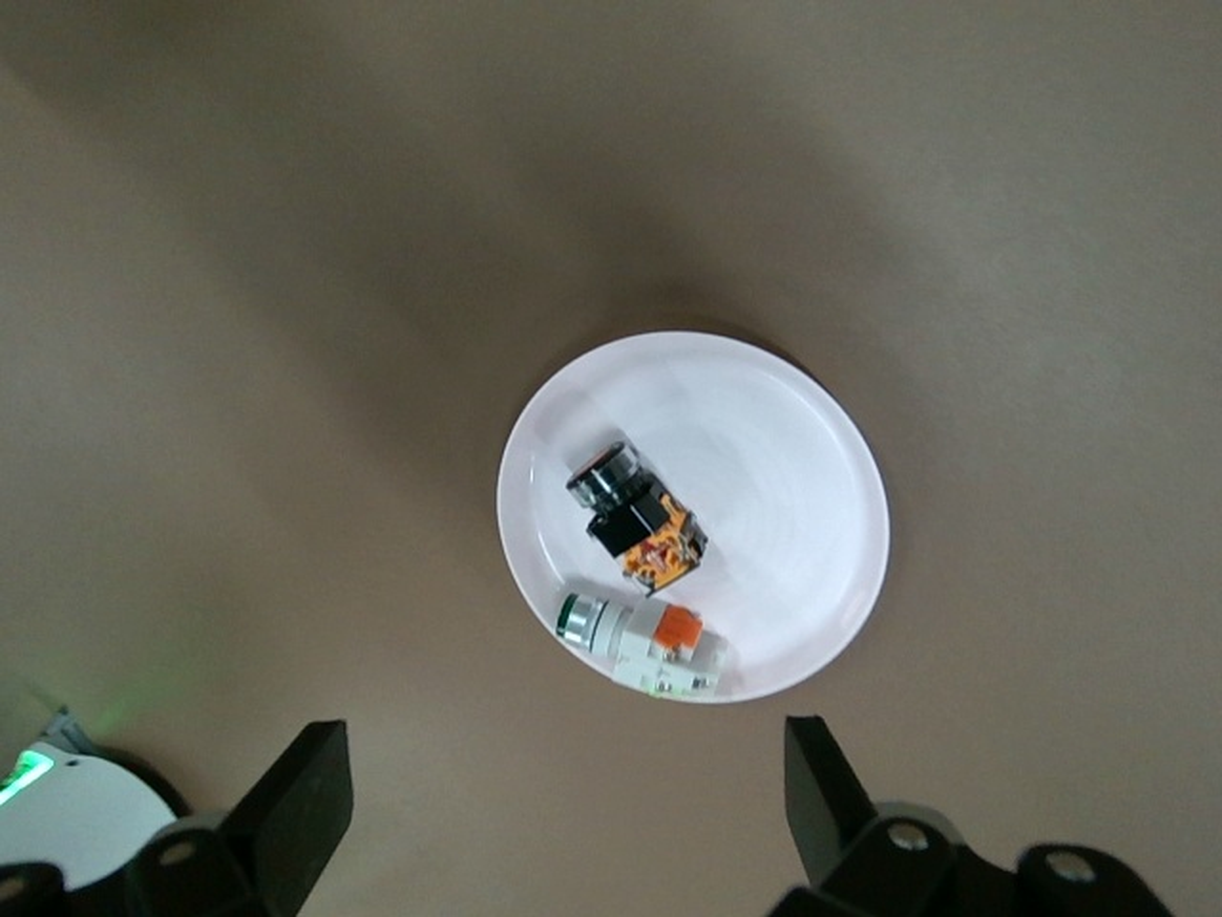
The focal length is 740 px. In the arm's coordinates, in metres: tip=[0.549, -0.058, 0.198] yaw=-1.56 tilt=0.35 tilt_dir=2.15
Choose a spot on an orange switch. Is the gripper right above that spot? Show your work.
Orange switch: at (636, 514)
Going straight down, the gripper lands at: (714, 464)
Error right in the picture ≈ -0.030 m
Error up in the picture ≈ -0.018 m
Picture right, in the arm's axes = (cos(yaw), sin(yaw)) = (cos(-1.56), sin(-1.56)) = (0.011, -1.000)
Picture up, in the arm's axes = (-sin(yaw), cos(yaw)) = (1.000, 0.011)
Move = error right * picture right + error up * picture up = -0.030 * (0.011, -1.000) + (-0.018) * (1.000, 0.011) = (-0.018, 0.030) m
New position = tip + move = (0.549, -0.058) + (-0.018, 0.030) = (0.531, -0.028) m
Length of the move = sqrt((-0.018)^2 + 0.030^2) = 0.035 m
Lined up (within 0.02 m)? 0.035 >= 0.02, so no
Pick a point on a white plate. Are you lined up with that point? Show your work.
White plate: at (812, 459)
Going straight down, the gripper lands at: (714, 464)
Error right in the picture ≈ 0.045 m
Error up in the picture ≈ 0.007 m
Picture right, in the arm's axes = (cos(yaw), sin(yaw)) = (cos(-1.56), sin(-1.56)) = (0.011, -1.000)
Picture up, in the arm's axes = (-sin(yaw), cos(yaw)) = (1.000, 0.011)
Move = error right * picture right + error up * picture up = 0.045 * (0.011, -1.000) + 0.007 * (1.000, 0.011) = (0.007, -0.045) m
New position = tip + move = (0.549, -0.058) + (0.007, -0.045) = (0.556, -0.103) m
Length of the move = sqrt(0.007^2 + (-0.045)^2) = 0.046 m
Lined up (within 0.02 m)? 0.046 >= 0.02, so no
